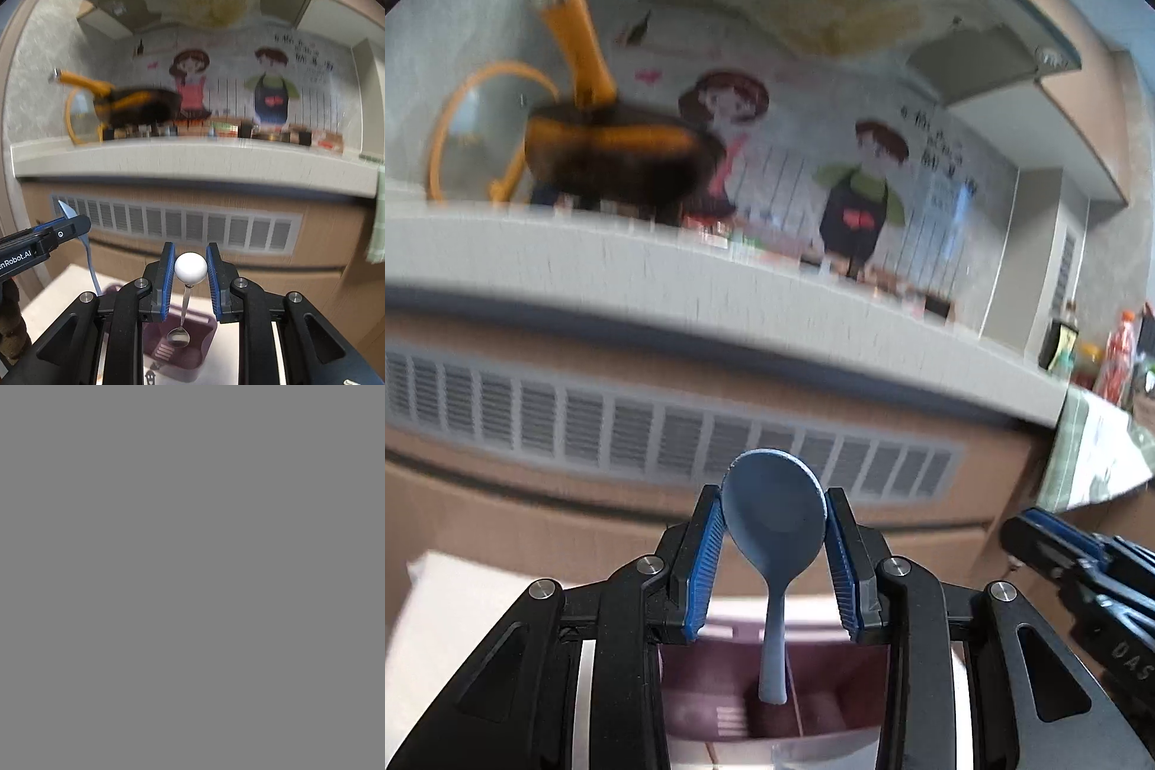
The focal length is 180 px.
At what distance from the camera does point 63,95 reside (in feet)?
1.76

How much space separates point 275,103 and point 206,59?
1.269 ft

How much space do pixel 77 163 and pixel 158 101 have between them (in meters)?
0.30

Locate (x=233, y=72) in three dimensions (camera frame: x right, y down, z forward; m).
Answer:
(0.189, -0.558, 0.698)

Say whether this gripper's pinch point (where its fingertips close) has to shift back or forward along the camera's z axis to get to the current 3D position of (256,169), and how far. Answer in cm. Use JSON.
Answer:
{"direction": "forward", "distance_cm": 11.2}

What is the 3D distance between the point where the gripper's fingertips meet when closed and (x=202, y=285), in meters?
0.27

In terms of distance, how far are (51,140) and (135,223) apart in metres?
0.56

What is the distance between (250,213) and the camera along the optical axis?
282mm

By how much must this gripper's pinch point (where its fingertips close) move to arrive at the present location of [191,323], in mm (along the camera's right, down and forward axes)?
(-1, 141, 80)

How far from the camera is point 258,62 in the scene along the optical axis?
2.142 feet

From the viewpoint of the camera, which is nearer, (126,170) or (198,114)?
(126,170)

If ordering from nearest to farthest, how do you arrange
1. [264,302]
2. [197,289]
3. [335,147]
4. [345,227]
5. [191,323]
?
1. [264,302]
2. [191,323]
3. [345,227]
4. [197,289]
5. [335,147]

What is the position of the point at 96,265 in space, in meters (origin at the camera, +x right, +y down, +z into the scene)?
(-0.256, 0.191, 0.409)

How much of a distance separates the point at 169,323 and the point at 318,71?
1091 millimetres

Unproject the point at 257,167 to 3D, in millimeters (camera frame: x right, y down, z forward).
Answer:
(89, -34, 238)

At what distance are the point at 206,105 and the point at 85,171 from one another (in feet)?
2.13

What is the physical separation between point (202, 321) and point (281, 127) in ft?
2.63

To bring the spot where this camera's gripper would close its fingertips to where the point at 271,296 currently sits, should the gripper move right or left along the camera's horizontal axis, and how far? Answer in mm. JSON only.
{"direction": "right", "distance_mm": 38}

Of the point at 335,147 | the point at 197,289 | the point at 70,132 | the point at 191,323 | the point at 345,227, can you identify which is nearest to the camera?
the point at 191,323

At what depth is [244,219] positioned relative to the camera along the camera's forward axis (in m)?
0.29

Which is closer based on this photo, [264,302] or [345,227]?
[264,302]

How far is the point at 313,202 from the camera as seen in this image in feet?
0.83

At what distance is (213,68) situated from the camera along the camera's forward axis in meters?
0.71

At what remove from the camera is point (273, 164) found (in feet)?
0.76

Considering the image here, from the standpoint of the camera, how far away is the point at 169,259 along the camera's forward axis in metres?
0.10

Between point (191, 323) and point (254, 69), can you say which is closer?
point (191, 323)

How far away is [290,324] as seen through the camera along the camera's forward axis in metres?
0.05
